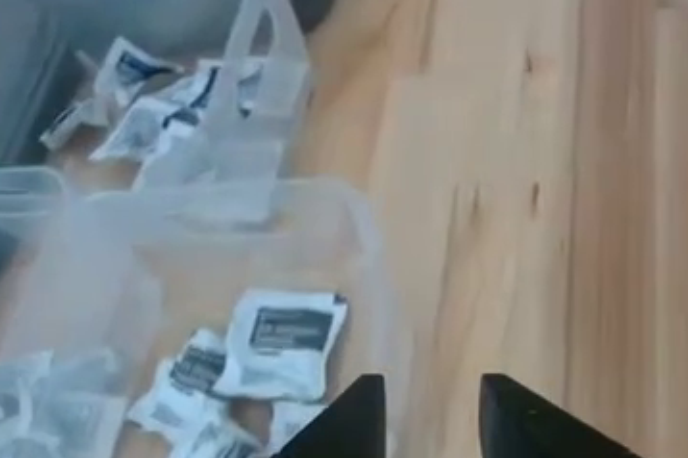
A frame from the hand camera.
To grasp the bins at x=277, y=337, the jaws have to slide left.
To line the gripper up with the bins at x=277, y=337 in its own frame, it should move 56 mm left and 56 mm down.
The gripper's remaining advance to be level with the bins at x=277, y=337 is 159 mm.
